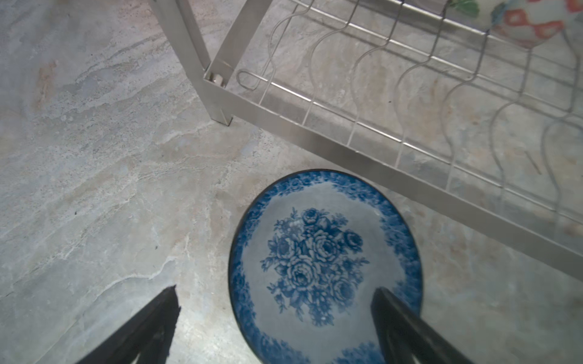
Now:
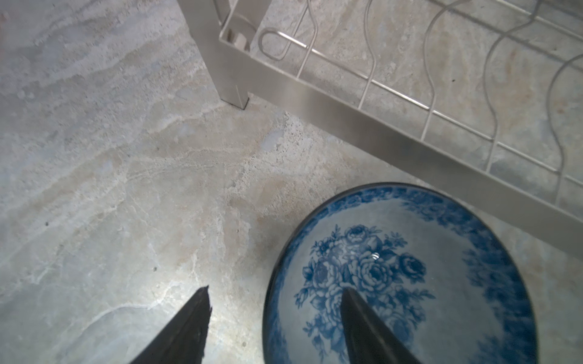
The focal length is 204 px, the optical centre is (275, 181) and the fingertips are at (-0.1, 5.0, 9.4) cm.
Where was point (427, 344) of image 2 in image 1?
[364, 299]
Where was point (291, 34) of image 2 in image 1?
[262, 72]
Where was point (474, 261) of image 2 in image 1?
[385, 226]
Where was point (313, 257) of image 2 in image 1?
[276, 233]
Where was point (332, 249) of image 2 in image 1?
[292, 228]
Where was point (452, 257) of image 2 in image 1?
[375, 227]
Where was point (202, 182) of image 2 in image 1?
[195, 180]
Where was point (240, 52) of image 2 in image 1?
[218, 87]
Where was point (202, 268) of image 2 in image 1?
[192, 246]
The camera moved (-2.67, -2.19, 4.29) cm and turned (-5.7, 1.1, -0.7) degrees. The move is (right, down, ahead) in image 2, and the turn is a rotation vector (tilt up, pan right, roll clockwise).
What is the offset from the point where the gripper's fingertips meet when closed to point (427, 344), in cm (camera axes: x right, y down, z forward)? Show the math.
Same point in image 1: (364, 299)
Lens distortion: small
Without the rotation = (364, 299) rotated by (5.7, -1.1, 0.7) degrees = (354, 273)
Disparity in x = 354 - 427 = -73 px
Pixels from centre = 354 - 275 = 79 px
Depth = (focal length * move right - pixels from centre * move ahead) / disparity = (204 * (-2.67) - 79 * 4.29) / (-73) = (-544.68 - 338.91) / (-73) = -883.59 / (-73) = 12.1 cm
Right of the camera ≈ 9.1 cm
Down from the camera ≈ 9.0 cm
Offset = (right, down, depth) - fingertips = (9.1, 9.0, 12.1) - (-0.1, 5.0, 9.4) = (9.2, 4.0, 2.7) cm
Between the fingers? no
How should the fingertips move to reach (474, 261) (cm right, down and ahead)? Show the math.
Same point in image 1: (385, 226)
Lens distortion: small
Without the rotation = (385, 226) rotated by (5.7, -1.1, 0.7) degrees = (378, 206)
Disparity in x = 378 - 474 = -96 px
Pixels from centre = 378 - 275 = 103 px
Depth = (focal length * move right - pixels from centre * move ahead) / disparity = (204 * (-2.67) - 103 * 4.29) / (-96) = (-544.68 - 441.87) / (-96) = -986.55 / (-96) = 10.3 cm
Right of the camera ≈ 10.1 cm
Down from the camera ≈ 3.8 cm
Offset = (right, down, depth) - fingertips = (10.1, 3.8, 10.3) - (-0.1, 5.0, 9.4) = (10.2, -1.2, 0.9) cm
Between the fingers? no
